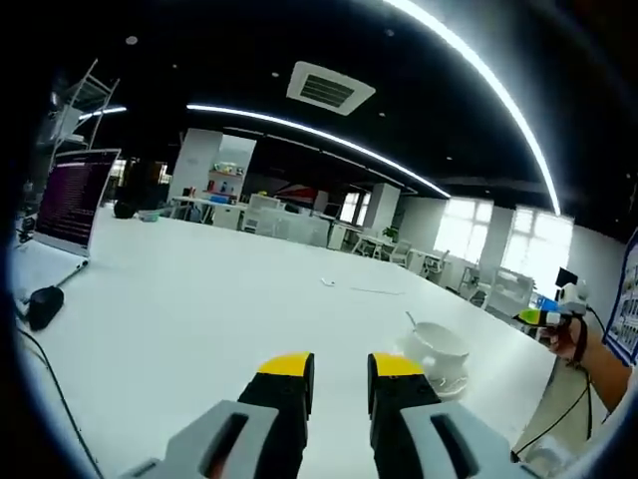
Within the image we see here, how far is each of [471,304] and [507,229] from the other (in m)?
4.44

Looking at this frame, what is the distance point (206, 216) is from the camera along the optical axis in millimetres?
4075

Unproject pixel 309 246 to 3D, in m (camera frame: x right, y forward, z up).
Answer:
(-0.136, 1.113, 0.064)

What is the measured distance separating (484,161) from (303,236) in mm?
3410

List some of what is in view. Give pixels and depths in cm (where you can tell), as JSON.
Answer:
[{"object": "mouse", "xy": [44, 305]}, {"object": "open laptop", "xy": [72, 198]}, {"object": "white table", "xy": [199, 309], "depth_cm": 27.9}, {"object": "spoon handle", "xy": [412, 320]}, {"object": "white cup", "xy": [439, 345]}]

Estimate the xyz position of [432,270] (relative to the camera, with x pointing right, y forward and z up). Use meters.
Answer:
(2.182, 4.386, -0.267)

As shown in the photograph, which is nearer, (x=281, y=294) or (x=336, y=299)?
(x=281, y=294)

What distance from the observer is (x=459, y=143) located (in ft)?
8.15

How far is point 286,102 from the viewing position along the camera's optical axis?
2.55 m

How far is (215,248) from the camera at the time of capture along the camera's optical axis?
1.987ft

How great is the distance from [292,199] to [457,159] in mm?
4076

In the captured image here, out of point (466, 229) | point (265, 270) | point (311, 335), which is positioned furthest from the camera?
point (466, 229)

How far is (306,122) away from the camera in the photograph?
324.1 centimetres

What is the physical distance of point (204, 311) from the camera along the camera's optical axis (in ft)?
0.92

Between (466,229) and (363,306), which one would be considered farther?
(466,229)

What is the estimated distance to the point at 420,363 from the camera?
0.23 m

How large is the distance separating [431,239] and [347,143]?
3.63 m

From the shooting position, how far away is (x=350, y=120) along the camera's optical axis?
2.88m
